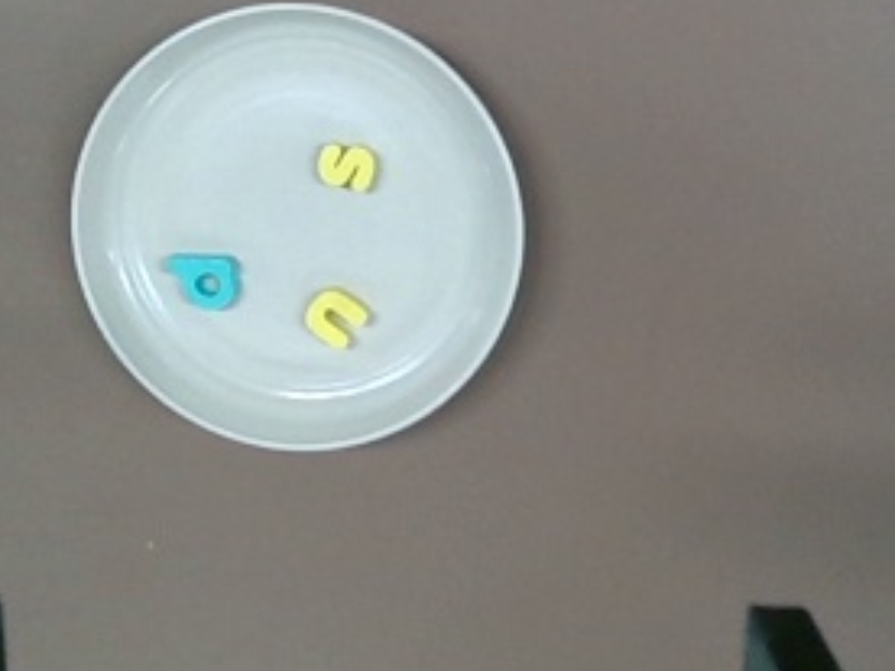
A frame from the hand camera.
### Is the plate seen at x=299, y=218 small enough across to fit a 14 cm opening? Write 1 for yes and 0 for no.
0

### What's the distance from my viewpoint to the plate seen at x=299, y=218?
It's roughly 56.3 cm from the lens.

